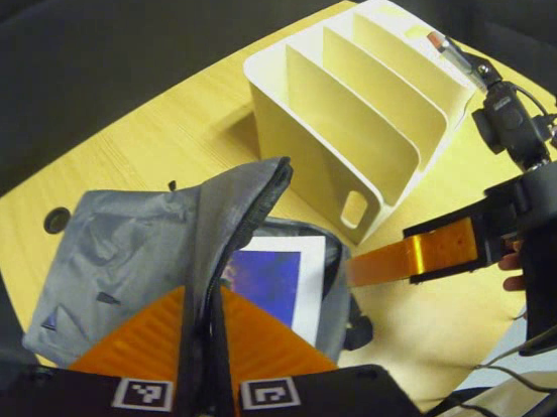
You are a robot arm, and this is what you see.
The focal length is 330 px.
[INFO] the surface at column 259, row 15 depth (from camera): 60 cm
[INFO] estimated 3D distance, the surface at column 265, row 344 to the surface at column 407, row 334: 36 cm
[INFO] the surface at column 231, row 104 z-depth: 57 cm
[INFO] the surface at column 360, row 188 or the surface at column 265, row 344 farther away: the surface at column 360, row 188
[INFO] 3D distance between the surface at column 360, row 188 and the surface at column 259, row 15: 55 cm
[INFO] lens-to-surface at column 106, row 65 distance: 42 cm
